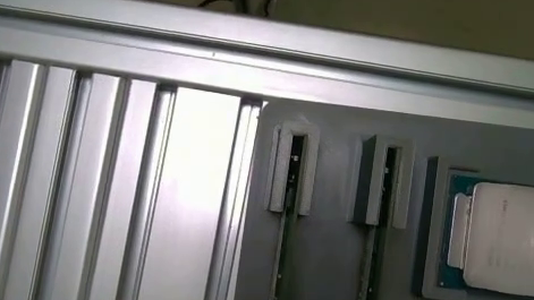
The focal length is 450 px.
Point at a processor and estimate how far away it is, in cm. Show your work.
Position in the image: (513, 240)
Edges: (507, 294), (519, 185)
Apparent size = sqrt((519 - 507)**2 + (294 - 185)**2) = 110 px
Actual size ~ 4.3 cm
Depth = focal length * actual size / apparent size = 450 * 4.3 / 110 = 17.6 cm
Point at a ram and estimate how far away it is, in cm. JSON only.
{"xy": [280, 253], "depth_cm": 18.3}
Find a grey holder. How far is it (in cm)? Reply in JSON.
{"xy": [281, 170], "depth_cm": 17.0}
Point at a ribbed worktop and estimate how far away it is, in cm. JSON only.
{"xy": [35, 253], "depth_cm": 20.9}
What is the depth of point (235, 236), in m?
0.205
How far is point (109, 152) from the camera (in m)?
0.210
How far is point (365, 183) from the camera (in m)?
0.176
